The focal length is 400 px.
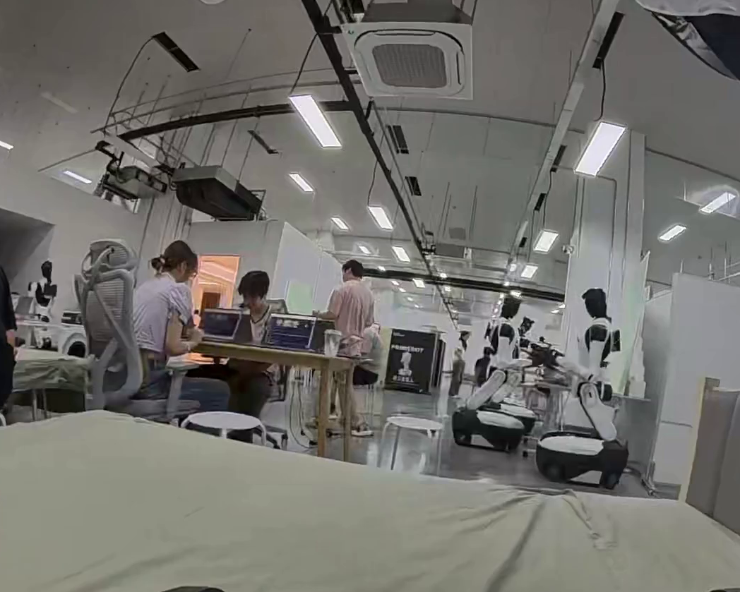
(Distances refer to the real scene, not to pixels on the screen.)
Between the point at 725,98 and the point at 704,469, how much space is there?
5777mm

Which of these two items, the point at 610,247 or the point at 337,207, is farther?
the point at 337,207

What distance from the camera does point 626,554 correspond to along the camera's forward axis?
496mm

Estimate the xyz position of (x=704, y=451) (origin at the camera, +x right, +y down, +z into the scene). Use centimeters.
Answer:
(87.4, 37.6, 74.1)

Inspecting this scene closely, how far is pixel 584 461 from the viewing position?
7.782ft

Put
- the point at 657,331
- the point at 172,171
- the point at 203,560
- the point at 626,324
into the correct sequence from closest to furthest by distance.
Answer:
the point at 203,560 → the point at 657,331 → the point at 626,324 → the point at 172,171

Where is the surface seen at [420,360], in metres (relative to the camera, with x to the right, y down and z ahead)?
(0.940, 1.200, 7.461)

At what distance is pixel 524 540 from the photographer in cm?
58.5

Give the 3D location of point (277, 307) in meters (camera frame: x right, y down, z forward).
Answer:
(-0.703, 0.065, 3.045)

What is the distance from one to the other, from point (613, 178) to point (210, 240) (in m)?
7.15

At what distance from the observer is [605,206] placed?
552.9 centimetres

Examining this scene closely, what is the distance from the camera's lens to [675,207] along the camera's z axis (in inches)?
221.10

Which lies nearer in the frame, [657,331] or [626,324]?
[657,331]

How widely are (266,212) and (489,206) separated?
444.4 cm

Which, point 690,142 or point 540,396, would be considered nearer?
point 540,396

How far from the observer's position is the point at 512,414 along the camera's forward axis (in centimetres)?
371.2

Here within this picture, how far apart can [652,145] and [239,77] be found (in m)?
6.64

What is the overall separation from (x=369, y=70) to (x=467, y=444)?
3.60 m

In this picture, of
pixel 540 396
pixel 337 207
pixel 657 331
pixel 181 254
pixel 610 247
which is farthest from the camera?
pixel 337 207

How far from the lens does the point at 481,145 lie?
674.9cm

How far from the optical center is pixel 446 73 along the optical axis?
3205 mm

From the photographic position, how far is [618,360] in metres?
2.99

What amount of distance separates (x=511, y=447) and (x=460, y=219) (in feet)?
19.13
